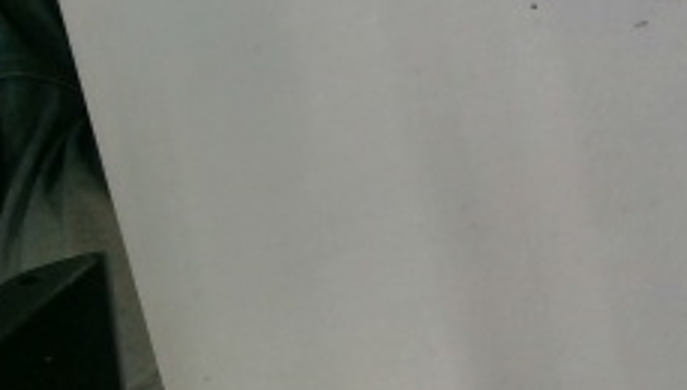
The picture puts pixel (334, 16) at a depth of 0.268 metres.
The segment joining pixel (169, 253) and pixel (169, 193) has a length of 0.025 metres.
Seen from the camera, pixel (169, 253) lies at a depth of 0.277 metres.
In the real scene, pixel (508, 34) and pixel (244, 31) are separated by 0.106 metres, point to point.
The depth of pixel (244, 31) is 0.273 metres.
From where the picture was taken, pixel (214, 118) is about 0.275 metres away.
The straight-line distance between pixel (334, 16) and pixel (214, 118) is 0.064 metres.
